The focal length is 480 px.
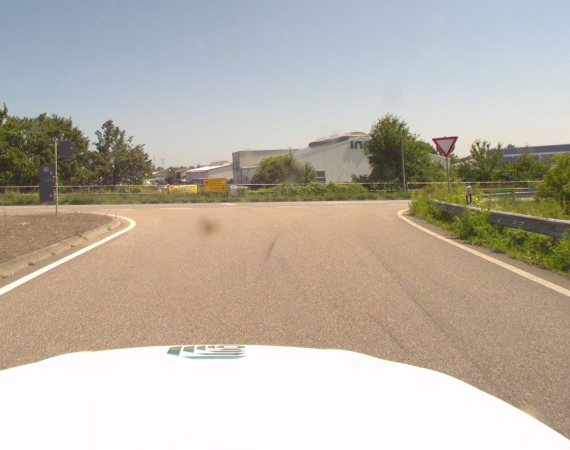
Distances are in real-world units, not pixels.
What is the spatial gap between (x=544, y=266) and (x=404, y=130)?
3596 centimetres

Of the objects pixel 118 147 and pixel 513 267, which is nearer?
pixel 513 267

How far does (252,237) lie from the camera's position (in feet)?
36.4

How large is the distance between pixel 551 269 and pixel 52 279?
290 inches

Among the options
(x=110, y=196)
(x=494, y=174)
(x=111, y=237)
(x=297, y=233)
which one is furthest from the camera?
(x=494, y=174)

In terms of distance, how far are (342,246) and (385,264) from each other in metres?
1.89

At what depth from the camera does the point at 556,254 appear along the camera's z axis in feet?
27.8

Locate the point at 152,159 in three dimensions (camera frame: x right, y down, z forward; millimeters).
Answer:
(-11438, -5451, 39209)

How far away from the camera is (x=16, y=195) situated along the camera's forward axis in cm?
3223

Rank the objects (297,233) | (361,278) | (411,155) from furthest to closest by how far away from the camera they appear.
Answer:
(411,155) → (297,233) → (361,278)

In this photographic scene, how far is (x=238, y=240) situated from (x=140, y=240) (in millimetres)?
2250

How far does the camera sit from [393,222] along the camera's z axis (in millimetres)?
15008

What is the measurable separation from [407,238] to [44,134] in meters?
33.0

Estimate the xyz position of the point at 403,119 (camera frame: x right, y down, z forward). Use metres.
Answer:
(9.88, -9.21, 43.20)

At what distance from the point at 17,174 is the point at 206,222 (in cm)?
2620

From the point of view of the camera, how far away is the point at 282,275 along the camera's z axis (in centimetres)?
702

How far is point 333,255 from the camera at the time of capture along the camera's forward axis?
8.91 m

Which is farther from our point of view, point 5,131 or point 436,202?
point 5,131

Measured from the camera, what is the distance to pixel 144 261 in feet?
26.3

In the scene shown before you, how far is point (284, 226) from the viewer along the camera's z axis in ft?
44.1

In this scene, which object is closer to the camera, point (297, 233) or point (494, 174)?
point (297, 233)

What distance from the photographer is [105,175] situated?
36.1 metres

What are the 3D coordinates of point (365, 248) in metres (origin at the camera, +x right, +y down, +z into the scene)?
(1.43, 0.40, 9.73)
